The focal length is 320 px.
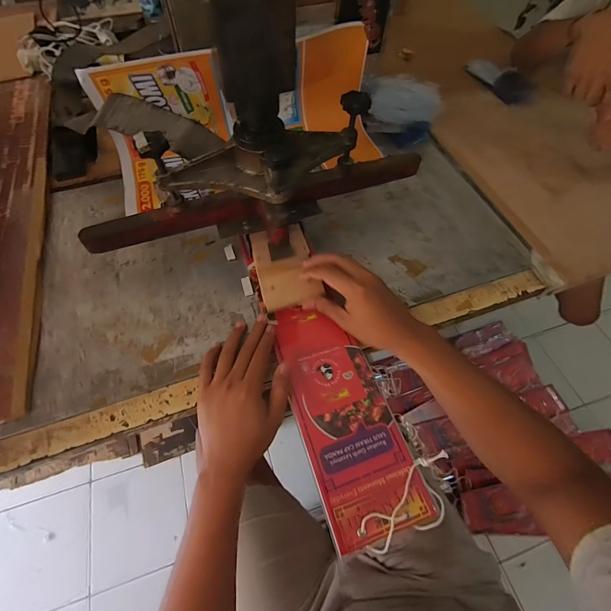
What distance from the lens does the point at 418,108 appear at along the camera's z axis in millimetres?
631

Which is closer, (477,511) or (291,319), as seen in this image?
(291,319)

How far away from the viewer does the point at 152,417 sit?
0.383m

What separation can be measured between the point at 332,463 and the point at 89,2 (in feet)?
5.937

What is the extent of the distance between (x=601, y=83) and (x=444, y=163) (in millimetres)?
249

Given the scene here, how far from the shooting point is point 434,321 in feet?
1.511

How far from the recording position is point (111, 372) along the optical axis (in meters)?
0.399

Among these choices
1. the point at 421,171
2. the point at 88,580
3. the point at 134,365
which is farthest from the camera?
the point at 88,580

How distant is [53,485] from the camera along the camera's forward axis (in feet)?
3.698

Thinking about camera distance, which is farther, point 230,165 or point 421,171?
point 421,171

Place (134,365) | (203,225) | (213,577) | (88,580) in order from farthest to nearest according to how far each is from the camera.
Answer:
(88,580), (203,225), (134,365), (213,577)

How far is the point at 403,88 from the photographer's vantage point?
66.0 centimetres

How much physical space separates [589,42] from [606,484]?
63.7cm

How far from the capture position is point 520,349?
1.337 m

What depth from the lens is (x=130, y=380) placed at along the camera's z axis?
39.6 cm

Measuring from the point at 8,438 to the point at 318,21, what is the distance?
0.740m

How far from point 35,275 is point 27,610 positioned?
116.8 cm

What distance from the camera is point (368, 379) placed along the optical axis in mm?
408

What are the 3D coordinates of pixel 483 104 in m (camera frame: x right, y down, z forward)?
(0.401, -0.458, 0.717)

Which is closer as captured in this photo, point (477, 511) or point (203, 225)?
point (203, 225)

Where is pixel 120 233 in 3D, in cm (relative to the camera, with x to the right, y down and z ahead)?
(-24.5, -9.7, 40.9)

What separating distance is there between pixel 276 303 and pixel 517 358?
1219 mm

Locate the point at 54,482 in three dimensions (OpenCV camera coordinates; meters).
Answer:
(-0.881, 0.611, 1.134)
